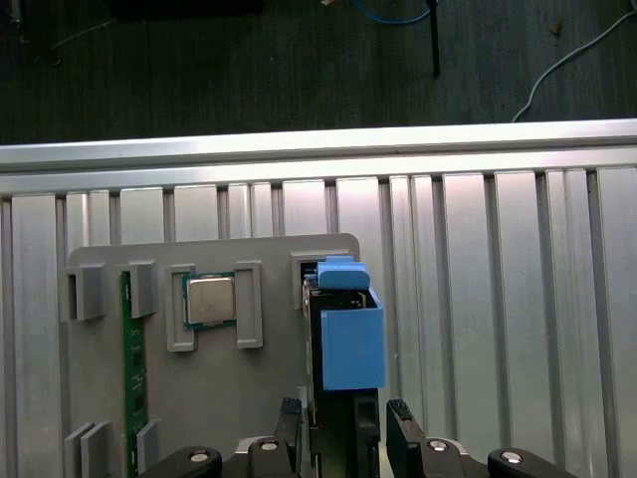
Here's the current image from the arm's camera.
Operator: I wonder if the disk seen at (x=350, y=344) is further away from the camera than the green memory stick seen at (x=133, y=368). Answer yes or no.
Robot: no
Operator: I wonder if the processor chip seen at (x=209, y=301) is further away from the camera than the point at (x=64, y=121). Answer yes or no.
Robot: no
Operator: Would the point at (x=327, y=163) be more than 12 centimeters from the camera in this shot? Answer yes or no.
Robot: yes
